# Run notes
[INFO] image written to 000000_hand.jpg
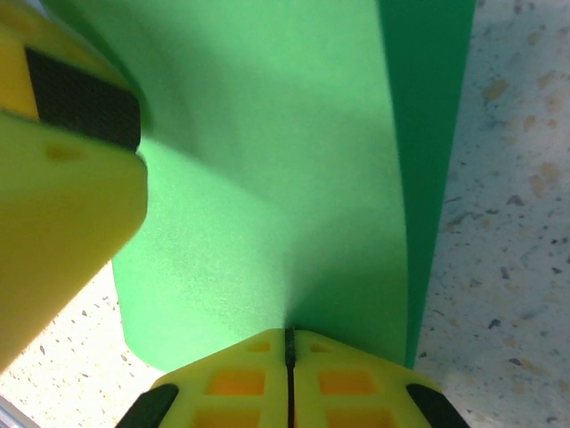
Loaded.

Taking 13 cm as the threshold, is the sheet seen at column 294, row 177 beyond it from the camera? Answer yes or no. No
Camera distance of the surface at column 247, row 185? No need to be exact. 8 cm
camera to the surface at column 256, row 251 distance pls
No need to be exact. 9 cm
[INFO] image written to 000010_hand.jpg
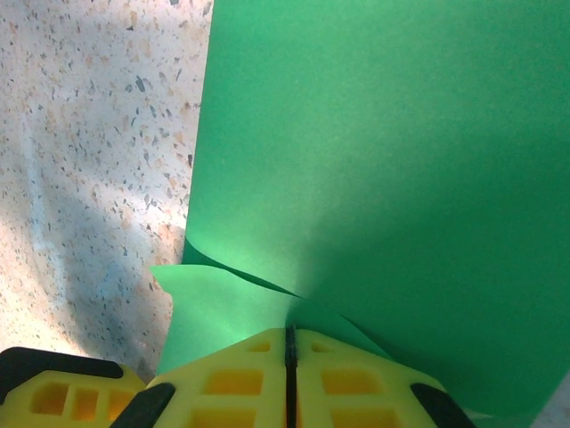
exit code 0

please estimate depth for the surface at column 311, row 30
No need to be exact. 7 cm
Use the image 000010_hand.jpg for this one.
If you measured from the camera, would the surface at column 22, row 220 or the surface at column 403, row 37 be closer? The surface at column 403, row 37
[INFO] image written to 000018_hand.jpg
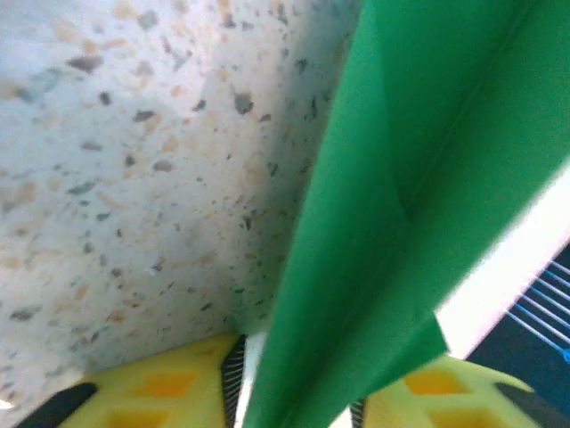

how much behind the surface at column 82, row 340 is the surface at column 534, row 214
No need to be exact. 19 cm
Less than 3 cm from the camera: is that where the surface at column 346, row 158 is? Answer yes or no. No
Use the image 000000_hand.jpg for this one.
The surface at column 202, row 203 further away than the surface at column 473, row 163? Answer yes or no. Yes
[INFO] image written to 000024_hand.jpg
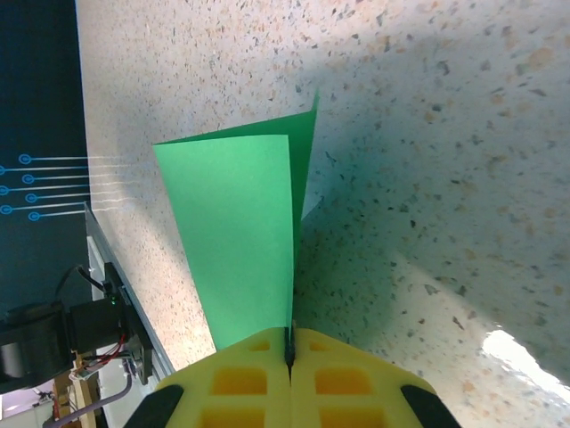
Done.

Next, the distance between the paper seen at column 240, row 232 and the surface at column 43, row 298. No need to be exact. 81 cm
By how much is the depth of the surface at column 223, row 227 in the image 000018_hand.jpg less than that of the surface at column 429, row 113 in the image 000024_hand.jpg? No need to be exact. 3 cm
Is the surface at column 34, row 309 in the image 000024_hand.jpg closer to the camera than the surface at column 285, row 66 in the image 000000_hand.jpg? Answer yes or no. No
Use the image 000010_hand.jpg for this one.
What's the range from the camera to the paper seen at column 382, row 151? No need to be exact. 7 cm
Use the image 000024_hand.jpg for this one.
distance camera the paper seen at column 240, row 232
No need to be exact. 11 cm
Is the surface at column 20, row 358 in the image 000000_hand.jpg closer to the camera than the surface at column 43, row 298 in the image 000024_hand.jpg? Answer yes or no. Yes
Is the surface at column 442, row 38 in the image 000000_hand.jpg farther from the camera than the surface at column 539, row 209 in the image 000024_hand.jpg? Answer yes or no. No
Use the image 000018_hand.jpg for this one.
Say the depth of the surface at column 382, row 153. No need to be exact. 7 cm
